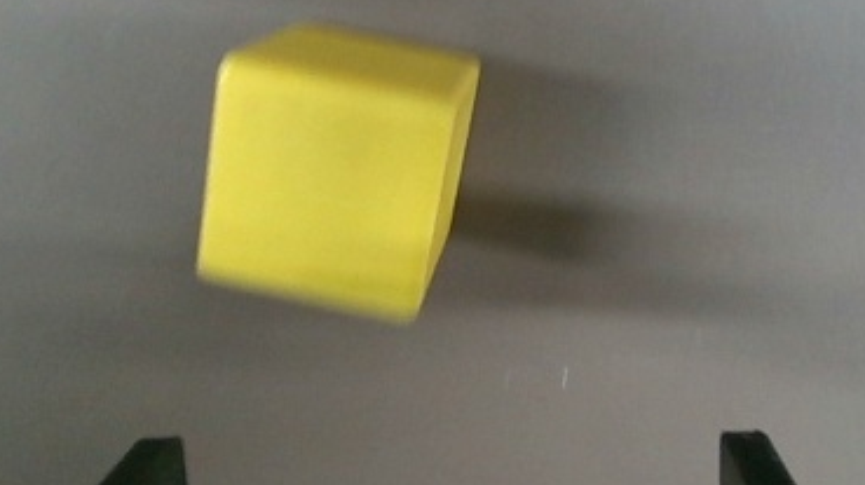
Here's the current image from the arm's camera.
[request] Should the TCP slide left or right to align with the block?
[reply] left
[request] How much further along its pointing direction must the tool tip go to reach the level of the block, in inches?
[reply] around 1.4 inches
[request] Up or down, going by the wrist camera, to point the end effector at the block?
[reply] up
